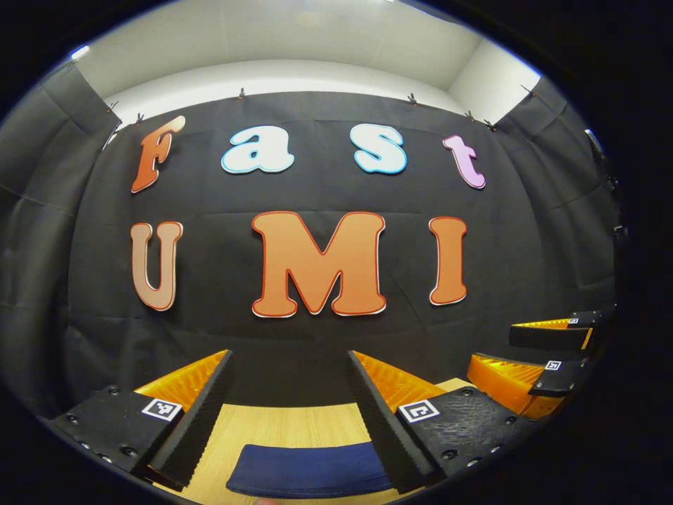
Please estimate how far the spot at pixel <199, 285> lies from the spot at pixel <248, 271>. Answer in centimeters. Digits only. 15.7
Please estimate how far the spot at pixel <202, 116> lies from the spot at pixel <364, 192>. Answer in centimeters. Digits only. 68.5
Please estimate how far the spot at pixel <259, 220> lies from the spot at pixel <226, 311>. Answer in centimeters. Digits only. 30.3
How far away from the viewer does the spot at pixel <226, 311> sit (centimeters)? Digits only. 55.0
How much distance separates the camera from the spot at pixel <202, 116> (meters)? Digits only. 0.586
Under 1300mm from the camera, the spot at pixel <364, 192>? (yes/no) yes
